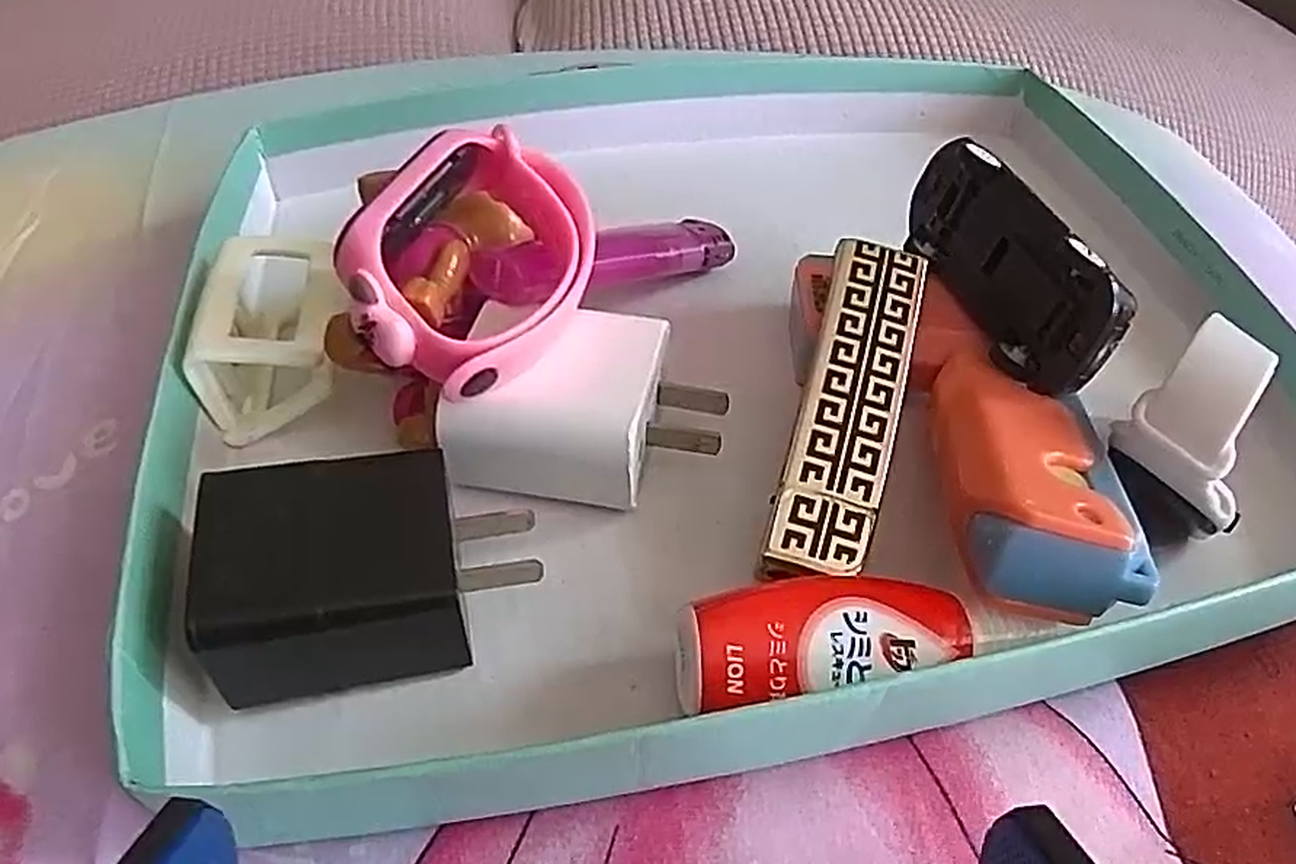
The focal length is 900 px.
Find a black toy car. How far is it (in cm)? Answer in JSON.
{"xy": [1021, 269], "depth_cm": 17.9}
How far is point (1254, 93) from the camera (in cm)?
43.9
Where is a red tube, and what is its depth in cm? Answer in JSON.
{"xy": [818, 662], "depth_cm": 15.0}
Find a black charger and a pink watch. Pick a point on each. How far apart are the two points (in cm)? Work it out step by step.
Black charger: pixel (323, 575), depth: about 15.5 cm
Pink watch: pixel (461, 269), depth: about 19.2 cm
Gap across the image: about 6.9 cm
Depth gap = 19.2 - 15.5 = 3.7 cm
Total distance = sqrt(gap across the image^2 + depth gap^2) = sqrt(6.9^2 + 3.7^2) = 7.8 cm
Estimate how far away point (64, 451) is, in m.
0.214
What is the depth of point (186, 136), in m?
0.323
